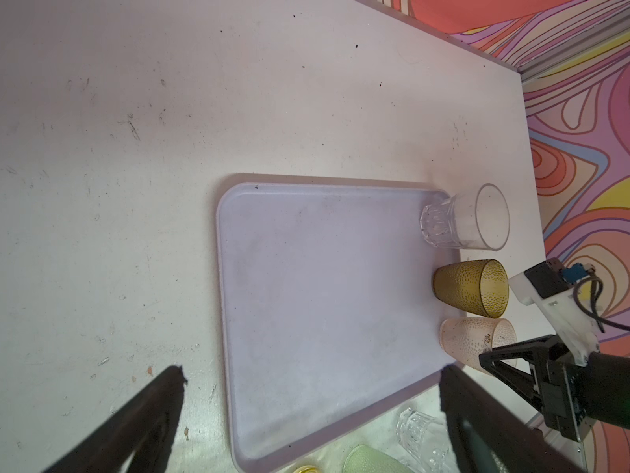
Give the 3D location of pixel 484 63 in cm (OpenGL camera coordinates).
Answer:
(35.6, 34.0, -55.9)

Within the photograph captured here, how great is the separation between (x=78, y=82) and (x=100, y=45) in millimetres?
38

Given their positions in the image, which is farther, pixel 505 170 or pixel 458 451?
pixel 505 170

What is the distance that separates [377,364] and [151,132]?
35.3 cm

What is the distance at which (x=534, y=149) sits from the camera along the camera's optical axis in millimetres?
684

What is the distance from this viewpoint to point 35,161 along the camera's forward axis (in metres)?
0.195

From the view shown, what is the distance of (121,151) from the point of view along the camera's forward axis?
0.223 metres

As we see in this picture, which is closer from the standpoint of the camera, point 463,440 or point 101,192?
point 463,440

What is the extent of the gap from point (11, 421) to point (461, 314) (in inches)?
20.74

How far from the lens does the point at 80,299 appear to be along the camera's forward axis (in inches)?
8.01

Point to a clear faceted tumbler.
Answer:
(463, 216)

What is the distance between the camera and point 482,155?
1.734 feet

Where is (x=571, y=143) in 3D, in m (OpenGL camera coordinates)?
(0.598, 0.203, -0.626)

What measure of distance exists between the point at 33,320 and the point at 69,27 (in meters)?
0.219

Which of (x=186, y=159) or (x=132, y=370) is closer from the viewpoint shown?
(x=132, y=370)

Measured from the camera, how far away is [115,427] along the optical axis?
0.217ft

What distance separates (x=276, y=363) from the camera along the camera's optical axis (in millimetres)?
280

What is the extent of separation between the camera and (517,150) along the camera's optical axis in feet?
1.999
